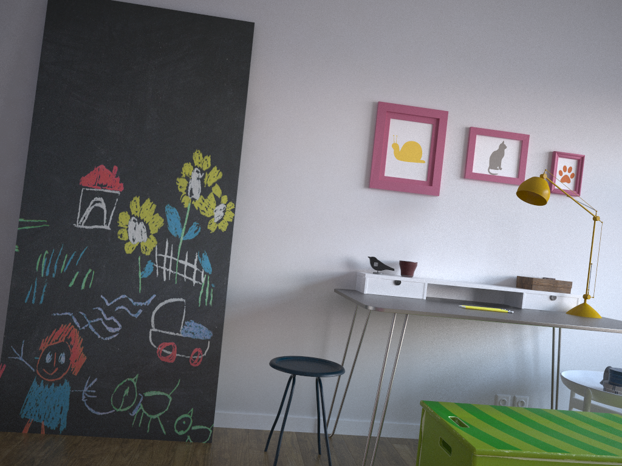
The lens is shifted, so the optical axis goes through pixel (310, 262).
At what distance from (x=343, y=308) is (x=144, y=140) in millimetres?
1270

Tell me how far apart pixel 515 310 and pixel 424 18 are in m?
1.55

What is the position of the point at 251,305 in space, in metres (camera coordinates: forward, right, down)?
(2.71, -0.30, 0.22)

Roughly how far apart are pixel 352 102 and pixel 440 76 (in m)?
0.49

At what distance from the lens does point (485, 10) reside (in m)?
2.80

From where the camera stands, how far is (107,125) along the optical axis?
2.50 meters

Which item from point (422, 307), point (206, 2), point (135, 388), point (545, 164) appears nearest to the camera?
point (422, 307)

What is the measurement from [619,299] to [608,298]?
69 mm

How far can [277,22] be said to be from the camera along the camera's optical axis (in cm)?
267

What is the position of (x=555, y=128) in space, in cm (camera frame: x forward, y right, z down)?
(288, 131, -72)

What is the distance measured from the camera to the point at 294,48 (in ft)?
8.82

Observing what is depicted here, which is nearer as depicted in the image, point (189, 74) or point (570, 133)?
point (189, 74)

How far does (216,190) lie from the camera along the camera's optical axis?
255cm

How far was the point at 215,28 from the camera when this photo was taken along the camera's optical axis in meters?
2.60

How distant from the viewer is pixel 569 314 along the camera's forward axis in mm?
2600

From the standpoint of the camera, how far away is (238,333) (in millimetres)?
2706

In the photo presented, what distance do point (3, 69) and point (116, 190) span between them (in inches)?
31.0

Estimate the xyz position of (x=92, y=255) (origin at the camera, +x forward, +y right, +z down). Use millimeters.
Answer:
(2458, -1001, -34)

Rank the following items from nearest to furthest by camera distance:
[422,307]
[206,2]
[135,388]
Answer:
[422,307], [135,388], [206,2]

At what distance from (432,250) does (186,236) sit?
1257 mm

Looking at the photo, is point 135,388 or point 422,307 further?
point 135,388

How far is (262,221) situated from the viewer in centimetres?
270

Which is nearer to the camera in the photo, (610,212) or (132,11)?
(132,11)
